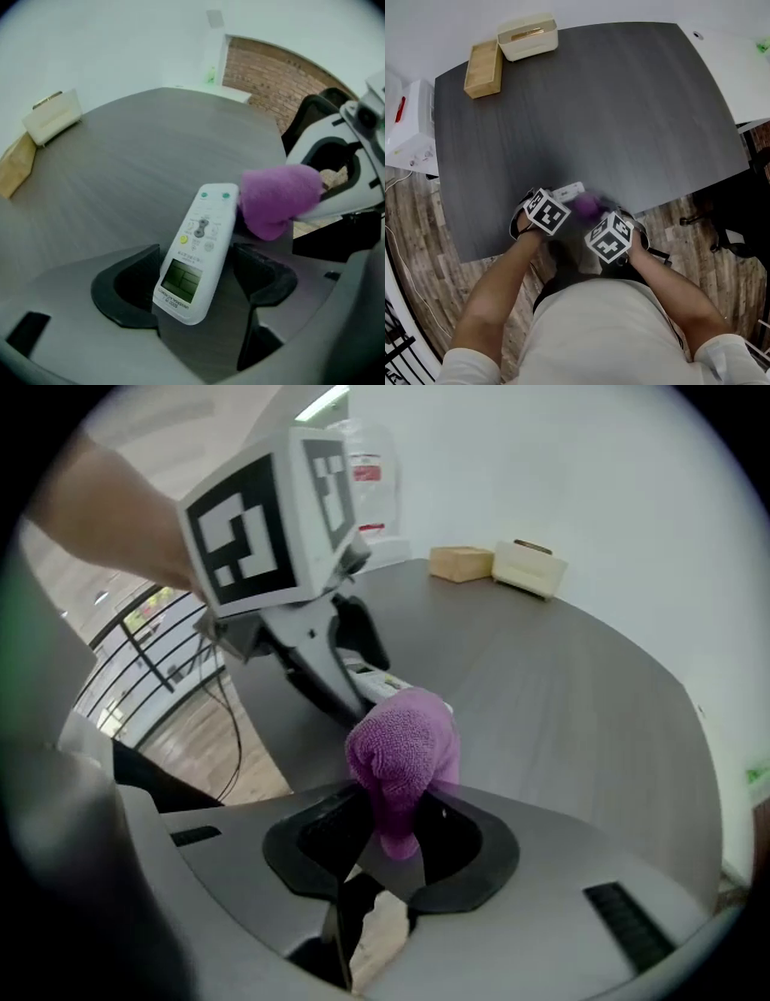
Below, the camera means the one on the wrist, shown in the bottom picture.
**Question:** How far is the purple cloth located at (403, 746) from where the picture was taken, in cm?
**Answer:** 8.2 centimeters.

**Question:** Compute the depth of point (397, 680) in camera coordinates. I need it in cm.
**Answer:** 18.2 centimeters.

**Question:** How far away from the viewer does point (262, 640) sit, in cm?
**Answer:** 8.3 centimeters.

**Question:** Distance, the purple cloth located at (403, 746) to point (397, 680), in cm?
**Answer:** 10.6 centimeters.

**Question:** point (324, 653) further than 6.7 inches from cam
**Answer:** No.

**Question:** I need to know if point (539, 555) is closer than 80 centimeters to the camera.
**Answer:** Yes.

